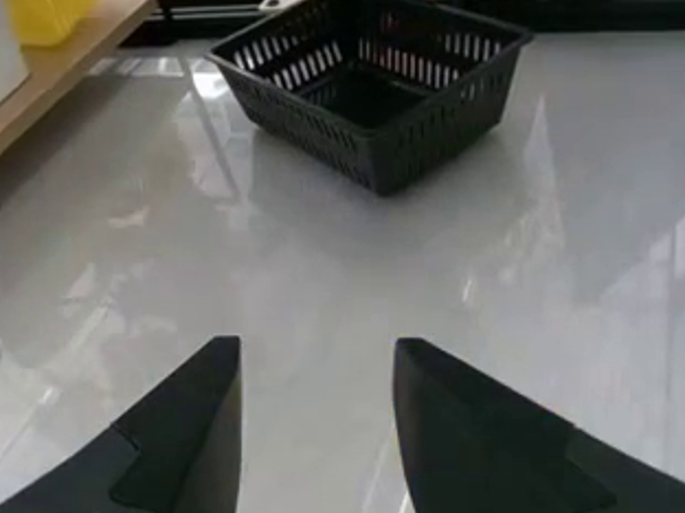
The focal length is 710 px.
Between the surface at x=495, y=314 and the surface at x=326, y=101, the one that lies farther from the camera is the surface at x=326, y=101.
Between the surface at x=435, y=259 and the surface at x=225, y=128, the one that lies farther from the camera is the surface at x=225, y=128.
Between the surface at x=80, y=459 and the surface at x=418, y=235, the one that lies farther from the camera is the surface at x=418, y=235.
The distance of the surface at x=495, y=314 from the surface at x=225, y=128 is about 9 inches.
